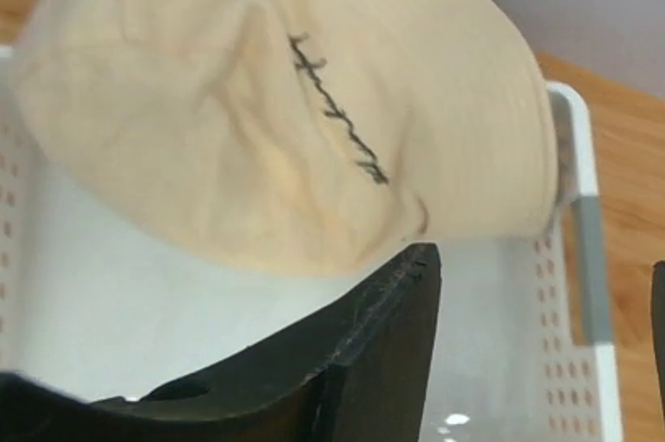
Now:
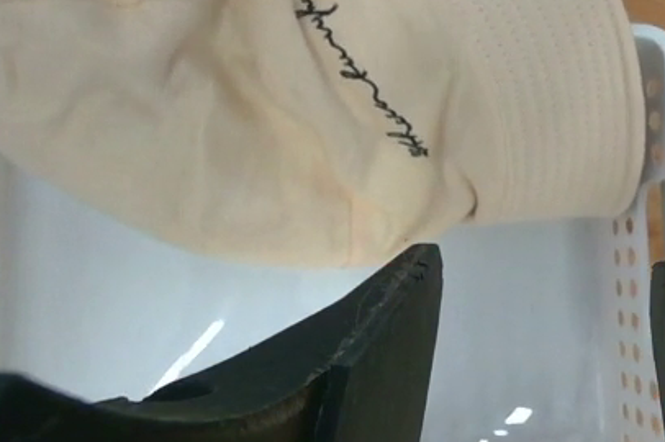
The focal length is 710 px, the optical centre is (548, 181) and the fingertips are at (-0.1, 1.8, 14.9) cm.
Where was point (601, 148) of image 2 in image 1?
[524, 178]
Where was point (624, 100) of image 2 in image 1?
[541, 139]
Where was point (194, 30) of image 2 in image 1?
[220, 73]
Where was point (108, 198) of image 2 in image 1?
[138, 205]
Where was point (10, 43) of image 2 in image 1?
[86, 79]
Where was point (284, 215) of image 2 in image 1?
[270, 229]
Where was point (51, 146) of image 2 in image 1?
[102, 161]
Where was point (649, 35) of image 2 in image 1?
[558, 89]
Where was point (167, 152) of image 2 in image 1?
[188, 169]
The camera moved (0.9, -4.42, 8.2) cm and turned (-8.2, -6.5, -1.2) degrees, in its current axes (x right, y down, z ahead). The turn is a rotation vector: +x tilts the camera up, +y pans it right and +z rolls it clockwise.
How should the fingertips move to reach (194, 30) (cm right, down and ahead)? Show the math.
Match in image 1: (220, 73)
Lens distortion: small
With the camera's turn undone = (220, 73) rotated by (8.2, 6.5, 1.2) degrees = (308, -33)
Parallax in x = 308 − 194 = 114 px
Pixels from centre = 308 − 548 = -240 px
Depth = (focal length × move right − pixels from centre × move ahead) / parallax = (710 × 0.9 − (-240) × 8.2) / 114 = (639 − (-1968)) / 114 = 2607 / 114 = 22.9 cm
Right of the camera = (x − centre x) × depth / focal length = (194 − 548) × 22.9 / 710 = -11.4 cm
Down from the camera = (y − centre y) × depth / focal length = (30 − 181) × 22.9 / 710 = -4.9 cm
Offset = (right, down, depth) − fingertips = (-11.4, -4.9, 22.9) − (-0.1, 1.8, 14.9) = (-11.3, -6.7, 8.0) cm
Between the fingers? no
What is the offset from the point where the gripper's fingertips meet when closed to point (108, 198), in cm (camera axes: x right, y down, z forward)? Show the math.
Match in image 1: (138, 205)
Lens distortion: small
With the camera's turn undone = (138, 205) rotated by (8.2, 6.5, 1.2) degrees = (238, 97)
Parallax in x = 238 − 108 = 130 px
Pixels from centre = 238 − 548 = -310 px
Depth = (focal length × move right − pixels from centre × move ahead) / parallax = (710 × 0.9 − (-310) × 8.2) / 130 = (639 − (-2542)) / 130 = 3181 / 130 = 24.5 cm
Right of the camera ≈ -15.4 cm
Down from the camera ≈ 0.6 cm
Offset = (right, down, depth) − fingertips = (-15.4, 0.6, 24.5) − (-0.1, 1.8, 14.9) = (-15.3, -1.2, 9.6) cm
Between the fingers? no
